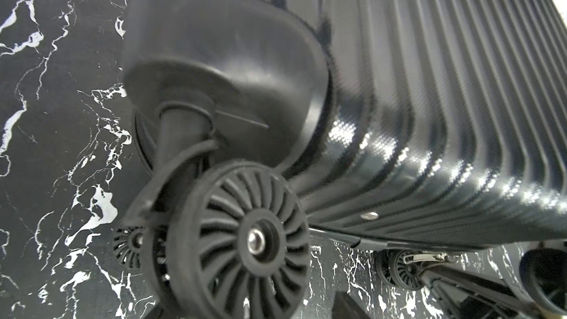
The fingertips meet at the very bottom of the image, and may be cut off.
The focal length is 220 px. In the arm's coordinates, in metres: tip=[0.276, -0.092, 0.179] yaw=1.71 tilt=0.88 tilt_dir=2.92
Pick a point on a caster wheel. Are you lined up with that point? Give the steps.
Caster wheel: pixel (402, 271)
Going straight down, the gripper lands at: (197, 279)
Error right in the picture ≈ 0.262 m
Error up in the picture ≈ 0.005 m
Picture right, in the arm's axes = (cos(yaw), sin(yaw)) = (cos(1.71), sin(1.71)) = (-0.139, 0.990)
Picture up, in the arm's axes = (-sin(yaw), cos(yaw)) = (-0.990, -0.139)
Move = error right * picture right + error up * picture up = 0.262 * (-0.139, 0.990) + 0.005 * (-0.990, -0.139) = (-0.041, 0.259) m
Goal = tip + move = (0.276, -0.092) + (-0.041, 0.259) = (0.235, 0.167) m
Length of the move = sqrt((-0.041)^2 + 0.259^2) = 0.262 m
Lined up (within 0.02 m)? 0.262 >= 0.02, so no
